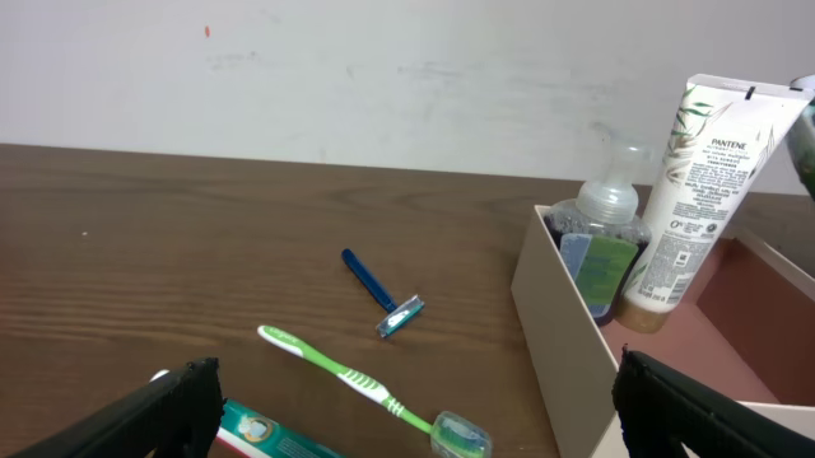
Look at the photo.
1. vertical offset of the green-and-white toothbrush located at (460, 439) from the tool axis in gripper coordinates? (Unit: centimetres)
down by 14.3cm
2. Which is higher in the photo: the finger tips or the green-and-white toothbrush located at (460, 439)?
the finger tips
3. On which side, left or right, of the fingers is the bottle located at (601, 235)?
right
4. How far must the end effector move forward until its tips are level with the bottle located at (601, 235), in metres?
~0.202m
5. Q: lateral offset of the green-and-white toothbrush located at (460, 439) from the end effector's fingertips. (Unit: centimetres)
right by 2.9cm
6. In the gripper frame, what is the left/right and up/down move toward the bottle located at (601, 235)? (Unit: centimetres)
right by 14.1cm / down by 6.6cm
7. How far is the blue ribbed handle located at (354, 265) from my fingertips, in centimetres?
~29.9cm
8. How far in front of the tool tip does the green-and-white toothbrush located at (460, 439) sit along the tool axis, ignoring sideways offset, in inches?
~3.6in
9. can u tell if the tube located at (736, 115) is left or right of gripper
right
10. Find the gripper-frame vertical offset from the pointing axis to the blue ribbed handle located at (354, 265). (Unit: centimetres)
down by 12.9cm
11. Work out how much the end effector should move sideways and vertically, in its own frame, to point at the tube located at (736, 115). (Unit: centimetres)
right by 22.0cm / up by 2.0cm
